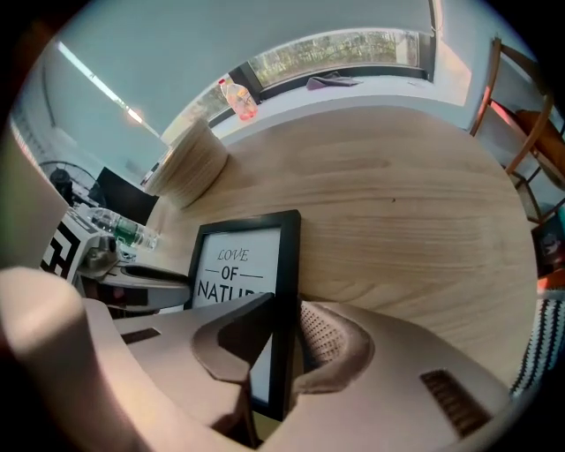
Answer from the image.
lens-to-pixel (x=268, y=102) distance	57.0 cm
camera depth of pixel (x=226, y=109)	76.8 cm
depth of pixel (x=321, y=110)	40.6 cm
